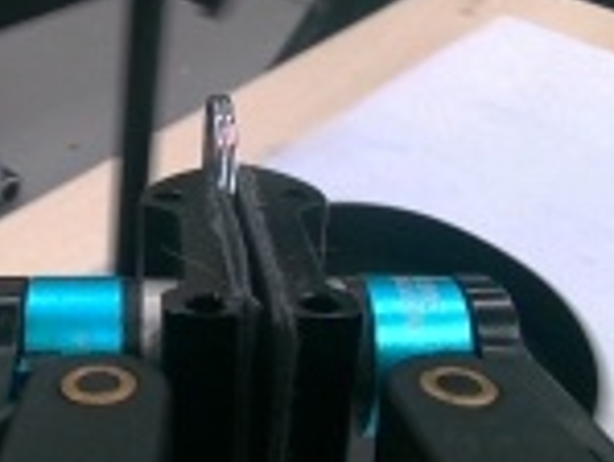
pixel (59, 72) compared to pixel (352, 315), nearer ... Pixel (352, 315)
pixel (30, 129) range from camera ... 1591 mm
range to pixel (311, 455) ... 87 mm
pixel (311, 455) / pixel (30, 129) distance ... 1602 mm
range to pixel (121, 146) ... 261 mm
